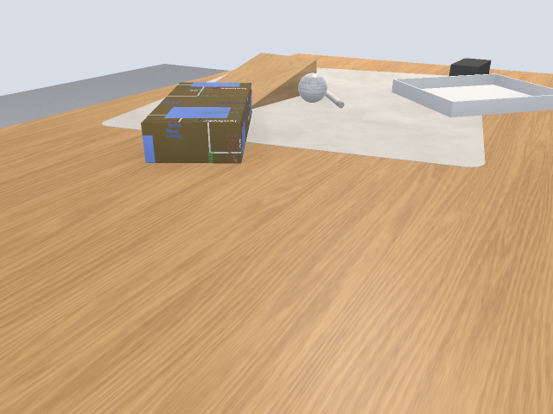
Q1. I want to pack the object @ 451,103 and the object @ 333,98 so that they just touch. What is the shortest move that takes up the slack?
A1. 101 millimetres.

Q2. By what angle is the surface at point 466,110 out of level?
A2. 90 degrees.

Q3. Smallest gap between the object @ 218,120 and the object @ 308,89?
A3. 82 millimetres.

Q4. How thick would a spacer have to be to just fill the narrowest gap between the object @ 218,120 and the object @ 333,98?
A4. 116 millimetres.

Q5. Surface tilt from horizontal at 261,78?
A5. 17 degrees.

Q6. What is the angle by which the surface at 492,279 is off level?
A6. 0 degrees.

